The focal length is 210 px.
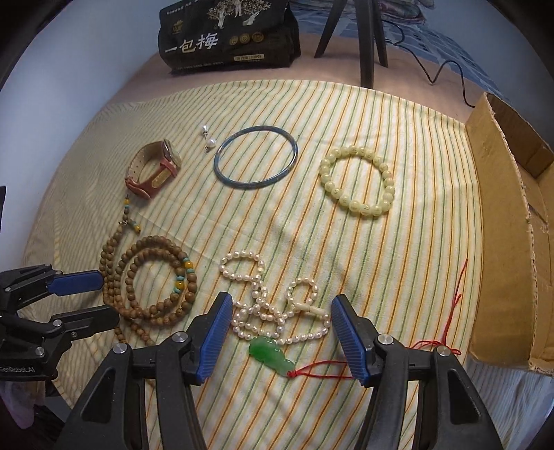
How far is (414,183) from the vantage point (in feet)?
0.450

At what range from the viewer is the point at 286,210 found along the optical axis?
14.2cm

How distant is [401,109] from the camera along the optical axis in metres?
0.169

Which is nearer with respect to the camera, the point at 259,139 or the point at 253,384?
the point at 253,384

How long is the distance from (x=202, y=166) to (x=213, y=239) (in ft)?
0.232

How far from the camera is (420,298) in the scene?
4.35 inches

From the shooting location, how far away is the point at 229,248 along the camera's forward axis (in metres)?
0.138

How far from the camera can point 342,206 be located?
139mm

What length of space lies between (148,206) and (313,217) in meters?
0.141

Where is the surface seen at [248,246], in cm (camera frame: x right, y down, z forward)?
(-1.9, 0.4, 13.7)

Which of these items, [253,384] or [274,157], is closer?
[253,384]

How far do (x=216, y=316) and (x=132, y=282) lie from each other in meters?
0.098

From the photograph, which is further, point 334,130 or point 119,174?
point 119,174

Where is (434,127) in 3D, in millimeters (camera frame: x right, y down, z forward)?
(165, -119, 158)

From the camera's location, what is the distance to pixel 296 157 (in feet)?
0.518

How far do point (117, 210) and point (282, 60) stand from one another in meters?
0.280

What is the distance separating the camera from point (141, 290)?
0.136m
